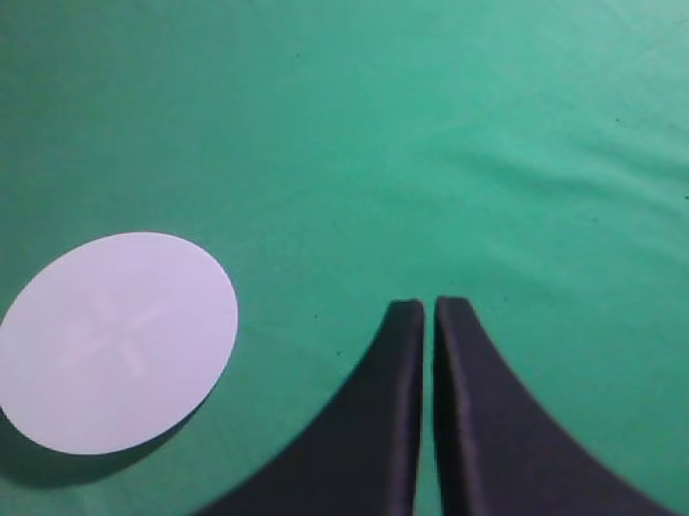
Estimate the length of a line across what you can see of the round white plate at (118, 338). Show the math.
Physical size: about 11.6 cm
Edges: (118, 235), (118, 449)
Size in the image = 449 - 235 = 214 px
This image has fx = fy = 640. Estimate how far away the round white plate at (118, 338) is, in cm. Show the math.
Distance = focal length * physical size / size in the image = 640 * 11.6 / 214 = 34.7 cm
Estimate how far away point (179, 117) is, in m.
0.426
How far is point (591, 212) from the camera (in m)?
0.362
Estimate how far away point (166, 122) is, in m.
0.424
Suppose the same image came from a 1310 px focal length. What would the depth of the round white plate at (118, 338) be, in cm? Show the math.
Distance = focal length * physical size / size in the image = 1310 * 11.6 / 214 = 71.0 cm
